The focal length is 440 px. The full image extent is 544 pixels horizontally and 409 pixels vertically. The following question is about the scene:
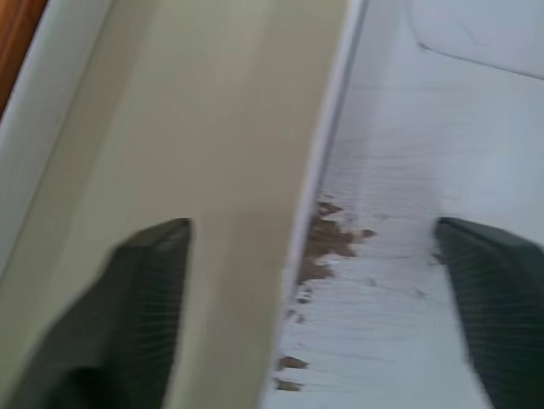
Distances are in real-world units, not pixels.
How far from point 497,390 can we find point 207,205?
0.244 ft

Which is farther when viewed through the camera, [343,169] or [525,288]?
[343,169]

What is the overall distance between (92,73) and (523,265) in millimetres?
108

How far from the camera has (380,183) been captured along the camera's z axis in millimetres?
105

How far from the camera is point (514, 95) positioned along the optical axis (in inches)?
4.12

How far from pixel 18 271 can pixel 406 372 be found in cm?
10.1

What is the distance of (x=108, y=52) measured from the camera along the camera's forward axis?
0.378 ft

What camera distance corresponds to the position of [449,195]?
0.104m

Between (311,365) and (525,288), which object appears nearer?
(525,288)

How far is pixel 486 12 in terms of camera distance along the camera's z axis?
10.5cm

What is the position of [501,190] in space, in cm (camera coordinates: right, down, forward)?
(5.5, -0.3, 10.4)

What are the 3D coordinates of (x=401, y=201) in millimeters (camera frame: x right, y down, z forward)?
(31, -1, 104)

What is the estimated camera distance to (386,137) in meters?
0.105

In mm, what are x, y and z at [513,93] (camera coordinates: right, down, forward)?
(59, -27, 105)

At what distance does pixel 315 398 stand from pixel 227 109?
0.074 metres

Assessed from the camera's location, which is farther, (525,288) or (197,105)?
(197,105)

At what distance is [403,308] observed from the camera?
103 mm

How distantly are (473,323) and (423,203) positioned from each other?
1.22 inches

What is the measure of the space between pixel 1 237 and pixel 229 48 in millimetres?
73

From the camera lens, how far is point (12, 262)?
0.113 metres

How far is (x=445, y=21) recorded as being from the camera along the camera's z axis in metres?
0.105
